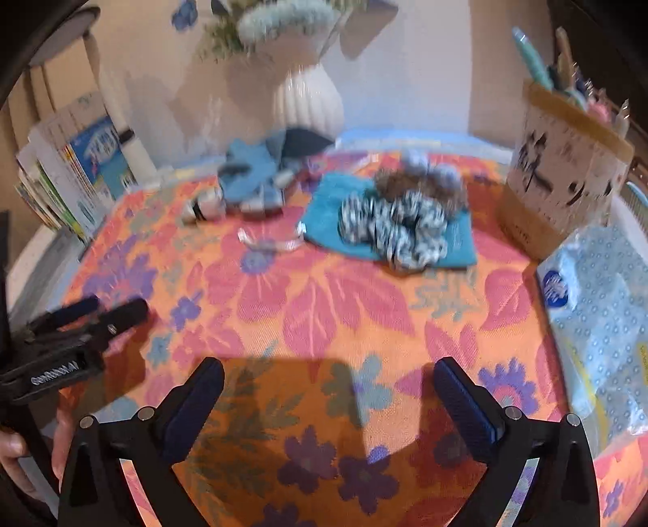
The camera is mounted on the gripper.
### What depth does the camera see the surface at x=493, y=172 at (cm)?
It's about 20.7cm away.

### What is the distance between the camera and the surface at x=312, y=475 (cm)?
Maybe 9.1cm.

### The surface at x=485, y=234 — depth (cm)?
Depth: 15.9cm.

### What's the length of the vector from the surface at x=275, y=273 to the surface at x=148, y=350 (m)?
Roughly 0.113m.

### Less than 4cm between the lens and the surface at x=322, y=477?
no

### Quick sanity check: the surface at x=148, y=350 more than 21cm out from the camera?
no

